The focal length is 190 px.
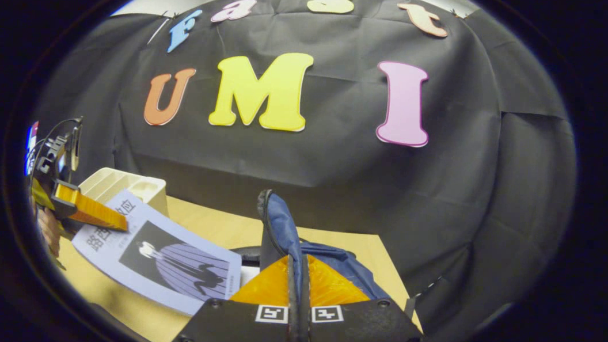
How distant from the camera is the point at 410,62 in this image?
0.440 meters

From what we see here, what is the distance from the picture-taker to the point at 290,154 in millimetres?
571

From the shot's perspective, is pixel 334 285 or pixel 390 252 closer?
pixel 334 285

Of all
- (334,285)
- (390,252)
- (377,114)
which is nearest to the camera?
(334,285)

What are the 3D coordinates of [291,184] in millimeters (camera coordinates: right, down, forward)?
(-40, 46, 585)

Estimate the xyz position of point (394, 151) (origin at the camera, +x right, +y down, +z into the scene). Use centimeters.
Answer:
(26.4, -7.1, 50.7)

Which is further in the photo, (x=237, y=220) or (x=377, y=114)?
(x=237, y=220)

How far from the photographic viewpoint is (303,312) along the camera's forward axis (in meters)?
0.062

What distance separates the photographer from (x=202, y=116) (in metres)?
0.593

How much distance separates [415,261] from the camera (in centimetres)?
55.5

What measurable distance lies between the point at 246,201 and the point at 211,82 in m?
0.525

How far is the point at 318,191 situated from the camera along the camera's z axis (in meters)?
0.580

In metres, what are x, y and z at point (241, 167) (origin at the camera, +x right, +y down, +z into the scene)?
(-0.205, -0.015, 0.602)

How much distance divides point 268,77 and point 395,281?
0.782 m

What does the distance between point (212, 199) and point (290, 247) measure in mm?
614

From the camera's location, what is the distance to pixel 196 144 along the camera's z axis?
2.011 feet

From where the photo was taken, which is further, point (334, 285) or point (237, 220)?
point (237, 220)

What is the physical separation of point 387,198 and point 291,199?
30.9 cm

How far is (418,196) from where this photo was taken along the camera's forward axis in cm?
52.3

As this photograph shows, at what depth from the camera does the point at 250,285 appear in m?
0.085

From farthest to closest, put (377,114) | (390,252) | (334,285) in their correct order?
(390,252), (377,114), (334,285)

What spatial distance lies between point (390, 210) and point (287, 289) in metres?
0.560

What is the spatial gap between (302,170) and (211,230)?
364mm
